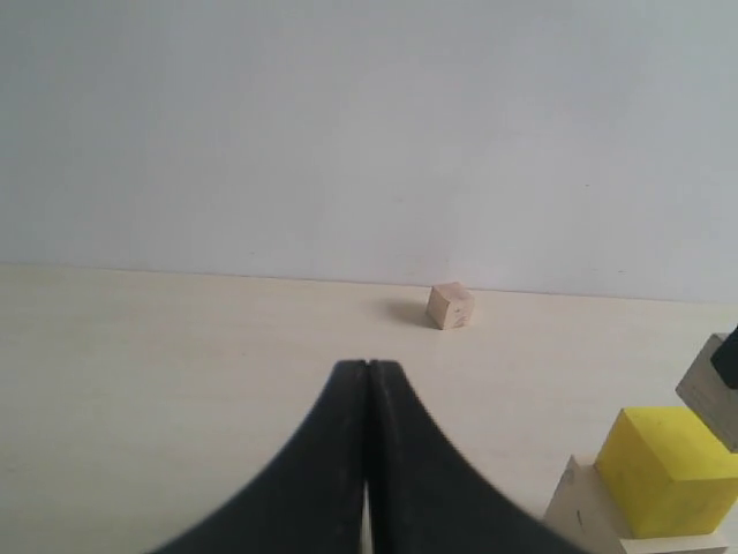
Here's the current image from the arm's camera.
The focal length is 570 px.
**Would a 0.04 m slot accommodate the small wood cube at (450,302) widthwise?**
nope

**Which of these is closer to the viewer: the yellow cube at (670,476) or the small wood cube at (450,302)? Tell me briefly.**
The yellow cube, it seems.

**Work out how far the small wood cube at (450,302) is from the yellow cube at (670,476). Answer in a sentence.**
I get 0.341 m.

